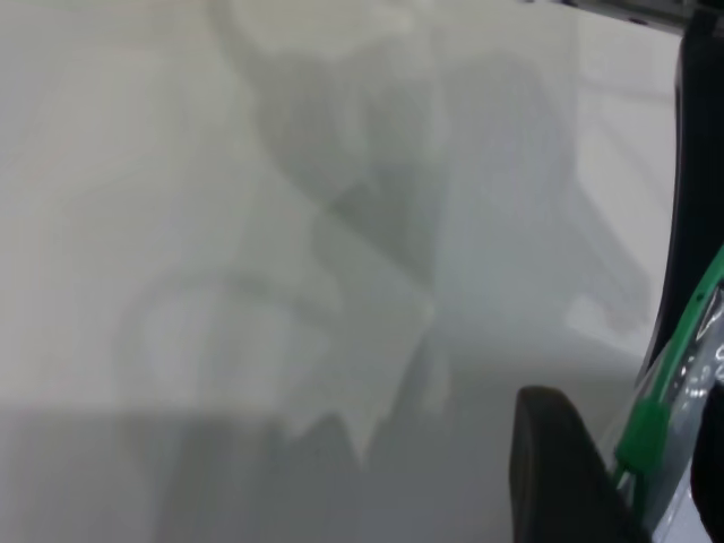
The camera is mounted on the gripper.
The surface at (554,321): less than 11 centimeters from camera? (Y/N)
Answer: N
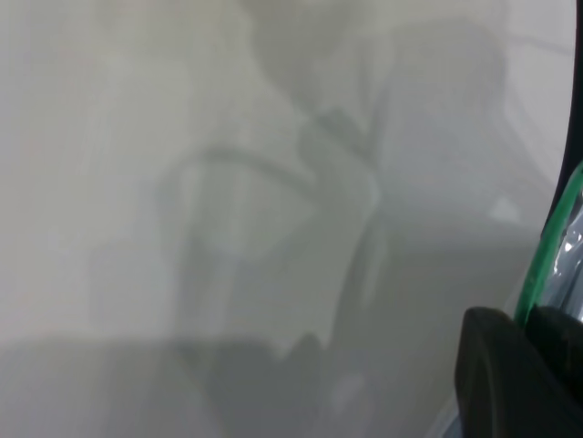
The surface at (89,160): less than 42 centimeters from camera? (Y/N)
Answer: Y
